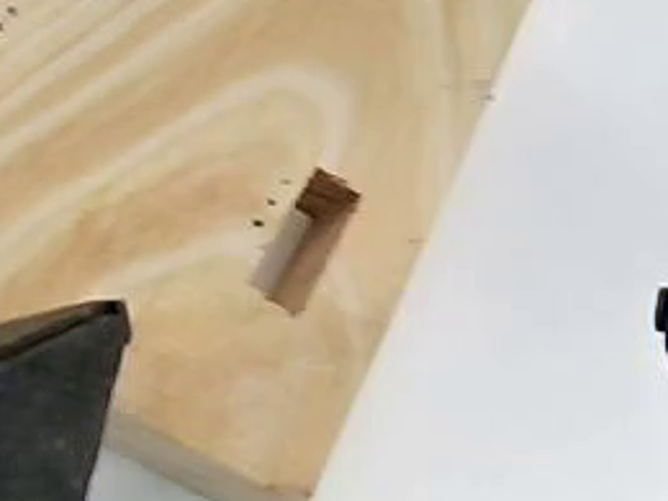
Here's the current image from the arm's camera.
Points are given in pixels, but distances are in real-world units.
Can you estimate how far the spot at pixel column 402, row 134 is from the spot at pixel column 386, row 445? Reply in plain English.
Best guess: 74 mm.
What depth would a depth sensor at the camera report for the spot at pixel column 206, row 32? Reply in plain English.
171 mm or so.
Which lies at the greater depth: the spot at pixel column 325, row 417 or the spot at pixel column 386, row 445? Reply in plain English.
the spot at pixel column 386, row 445
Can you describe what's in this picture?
A light wooden board with a rectangular slot cut into it lies on a white surface, with a dark gripper finger at the lower left and a small black object at the right edge.
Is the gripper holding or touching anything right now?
The gripper doesn't appear to be holding anything.
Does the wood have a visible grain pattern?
Yes, it does.
